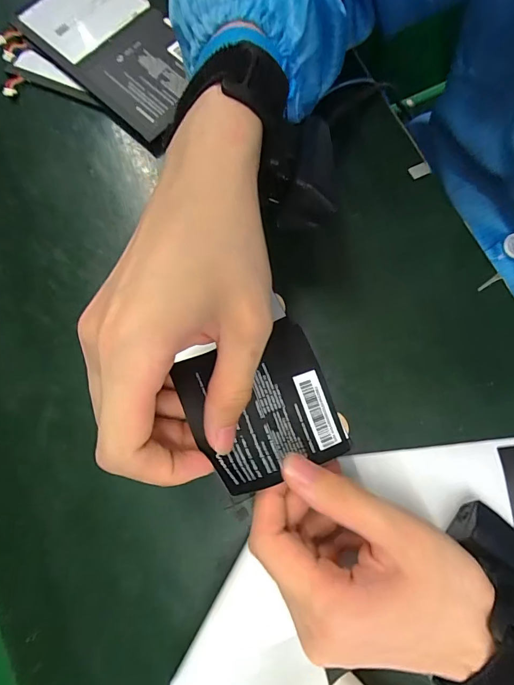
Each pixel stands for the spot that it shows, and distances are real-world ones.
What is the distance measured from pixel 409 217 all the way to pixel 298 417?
0.613 ft

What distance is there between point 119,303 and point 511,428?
249 mm

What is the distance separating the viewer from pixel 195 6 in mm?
225

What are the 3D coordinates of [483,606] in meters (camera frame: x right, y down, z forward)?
(0.100, 0.116, 0.166)

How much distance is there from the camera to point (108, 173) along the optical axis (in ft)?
1.058

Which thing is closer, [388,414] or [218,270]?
[218,270]

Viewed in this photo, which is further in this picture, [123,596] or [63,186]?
[63,186]

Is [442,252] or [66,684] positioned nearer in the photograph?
[66,684]

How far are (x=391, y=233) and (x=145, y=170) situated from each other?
19.0cm

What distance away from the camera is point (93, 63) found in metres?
0.336

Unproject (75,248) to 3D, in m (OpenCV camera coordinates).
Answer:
(-0.130, -0.068, 0.308)

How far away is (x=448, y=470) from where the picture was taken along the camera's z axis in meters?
0.248

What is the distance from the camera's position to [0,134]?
0.346 metres

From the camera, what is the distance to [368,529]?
0.555 ft

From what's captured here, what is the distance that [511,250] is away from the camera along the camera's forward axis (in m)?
0.312

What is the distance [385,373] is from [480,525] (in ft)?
0.347

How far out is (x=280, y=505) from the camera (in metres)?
0.193

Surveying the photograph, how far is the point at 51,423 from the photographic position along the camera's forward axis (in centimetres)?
27.8

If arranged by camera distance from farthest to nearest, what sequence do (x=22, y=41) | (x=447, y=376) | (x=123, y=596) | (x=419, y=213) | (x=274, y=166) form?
(x=22, y=41)
(x=419, y=213)
(x=447, y=376)
(x=123, y=596)
(x=274, y=166)

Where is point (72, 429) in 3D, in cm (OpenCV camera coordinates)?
(-12.2, 5.9, 27.7)

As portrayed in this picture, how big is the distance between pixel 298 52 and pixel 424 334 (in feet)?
0.615

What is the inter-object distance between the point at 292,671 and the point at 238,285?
0.686ft

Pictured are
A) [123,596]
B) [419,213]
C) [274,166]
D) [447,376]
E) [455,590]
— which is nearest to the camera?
[455,590]
